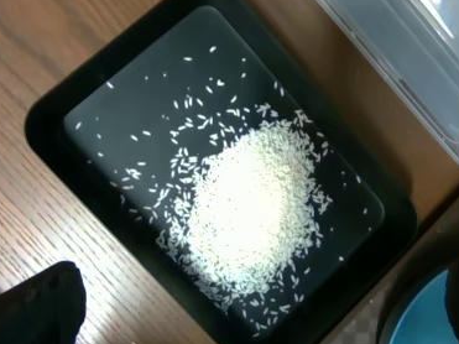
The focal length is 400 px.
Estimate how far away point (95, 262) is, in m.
0.32
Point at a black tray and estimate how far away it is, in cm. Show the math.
Position in the image: (111, 102)
Edges: (109, 43), (353, 306)
Span in pixels = √((353 − 109)² + (306 − 43)²) = 359 px
Real span ≈ 29.2 cm
Depth = focal length × real span / span in pixels = 400 × 29.2 / 359 = 32.5 cm
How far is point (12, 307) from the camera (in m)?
0.07
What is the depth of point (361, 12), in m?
0.34
